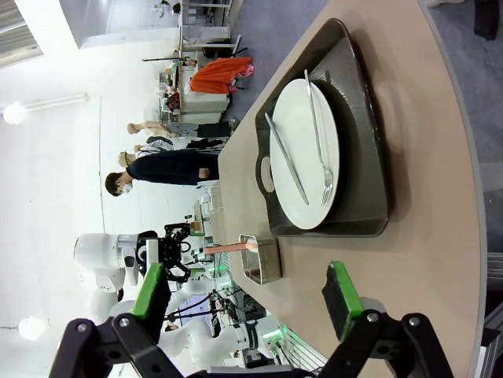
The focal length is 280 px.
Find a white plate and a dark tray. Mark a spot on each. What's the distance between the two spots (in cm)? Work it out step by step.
White plate: at (292, 117), depth ≈ 51.1 cm
Dark tray: at (358, 213), depth ≈ 37.5 cm
Difference in the image plane ≈ 18.3 cm
Depth difference = 51.1 - 37.5 = 13.6 cm
Distance = sqrt(difference in the image plane^2 + depth difference^2) = sqrt(18.3^2 + 13.6^2) = 22.8 cm
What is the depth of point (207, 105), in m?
4.129
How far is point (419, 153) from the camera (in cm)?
26.6
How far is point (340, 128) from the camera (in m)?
0.396
